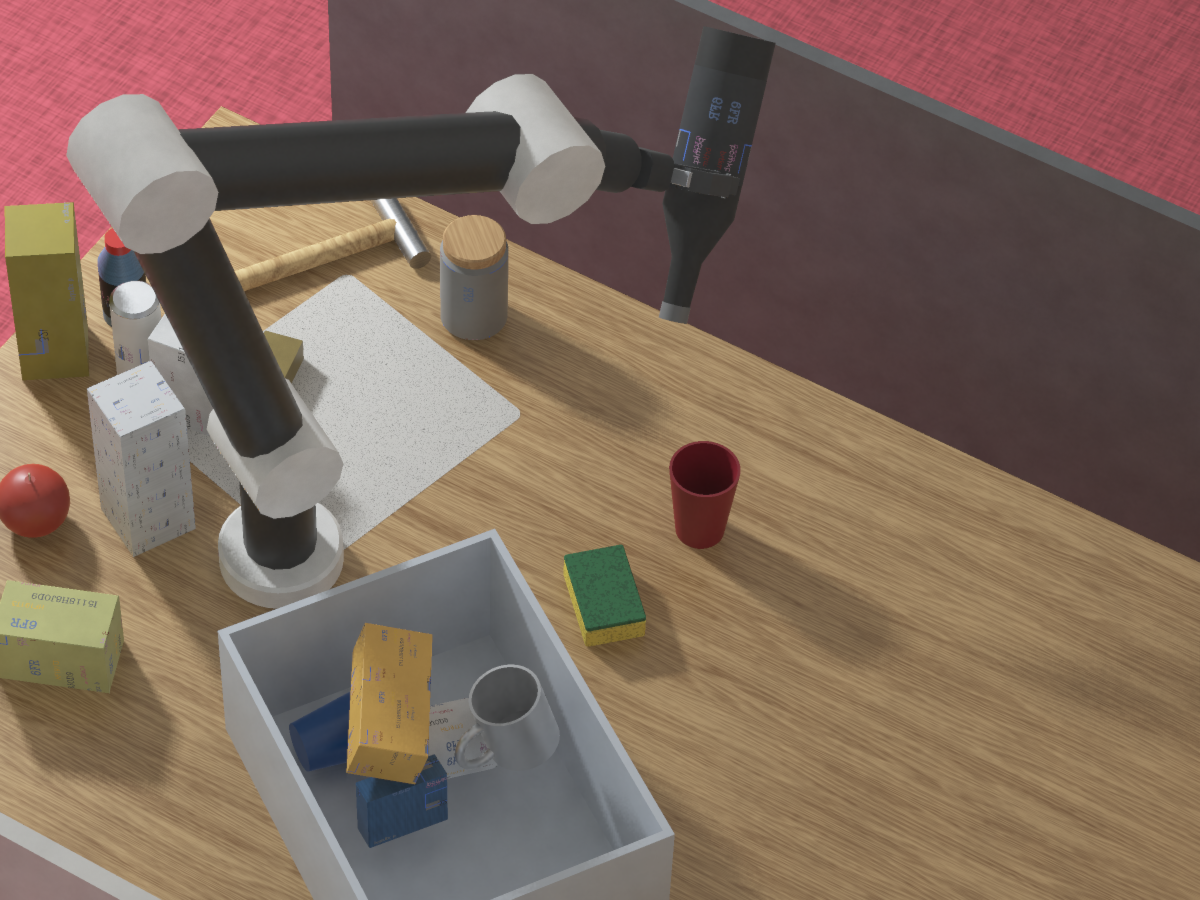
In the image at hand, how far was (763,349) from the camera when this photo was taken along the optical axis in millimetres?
4615

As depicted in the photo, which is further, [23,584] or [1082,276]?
[1082,276]

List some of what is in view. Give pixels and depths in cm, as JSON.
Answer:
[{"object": "box", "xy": [142, 458], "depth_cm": 391.0}, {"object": "mug", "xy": [510, 720], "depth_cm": 378.6}]

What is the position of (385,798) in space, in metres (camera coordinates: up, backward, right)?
(-0.337, -3.711, -0.207)

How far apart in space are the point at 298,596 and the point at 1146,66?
1.967 m

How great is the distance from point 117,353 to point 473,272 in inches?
15.42

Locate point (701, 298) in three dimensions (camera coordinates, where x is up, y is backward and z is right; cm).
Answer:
(18.2, -461.0, 12.2)

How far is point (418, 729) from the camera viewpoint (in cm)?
369.4

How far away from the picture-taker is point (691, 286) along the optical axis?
3.942 metres

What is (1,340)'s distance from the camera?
5076 millimetres

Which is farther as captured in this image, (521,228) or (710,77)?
(521,228)

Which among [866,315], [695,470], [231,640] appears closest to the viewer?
[231,640]

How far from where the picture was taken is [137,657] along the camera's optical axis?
394.3 centimetres

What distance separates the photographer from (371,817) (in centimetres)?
371.9

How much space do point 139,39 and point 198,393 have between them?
4.816 ft

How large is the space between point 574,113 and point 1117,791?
1.110m

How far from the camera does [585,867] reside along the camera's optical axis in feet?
11.818

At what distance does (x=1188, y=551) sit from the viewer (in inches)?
175.32
